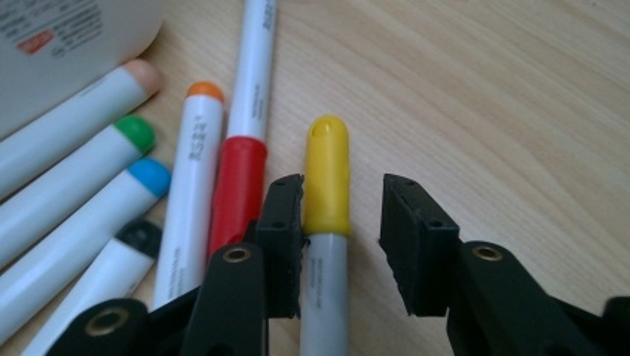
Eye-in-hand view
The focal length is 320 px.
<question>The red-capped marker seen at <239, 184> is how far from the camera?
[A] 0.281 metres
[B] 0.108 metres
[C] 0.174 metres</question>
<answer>B</answer>
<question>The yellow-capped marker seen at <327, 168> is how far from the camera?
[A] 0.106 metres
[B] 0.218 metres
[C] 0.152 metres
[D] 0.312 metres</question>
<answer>A</answer>
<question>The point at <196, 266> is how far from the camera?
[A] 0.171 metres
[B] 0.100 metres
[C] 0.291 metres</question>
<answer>B</answer>
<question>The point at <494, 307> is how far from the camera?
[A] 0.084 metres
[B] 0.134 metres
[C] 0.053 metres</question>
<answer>C</answer>
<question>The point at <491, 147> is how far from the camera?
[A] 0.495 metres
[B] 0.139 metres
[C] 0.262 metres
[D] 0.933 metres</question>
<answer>B</answer>
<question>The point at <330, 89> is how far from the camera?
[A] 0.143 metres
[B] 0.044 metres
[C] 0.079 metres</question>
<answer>A</answer>
